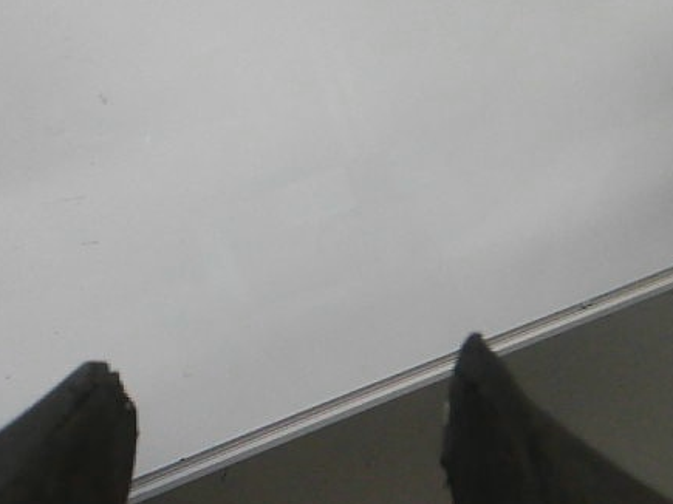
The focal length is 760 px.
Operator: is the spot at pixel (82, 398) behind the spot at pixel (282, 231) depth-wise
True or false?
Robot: false
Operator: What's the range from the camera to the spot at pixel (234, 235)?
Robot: ~37.3 centimeters
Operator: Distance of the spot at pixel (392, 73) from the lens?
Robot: ~35.9 centimeters
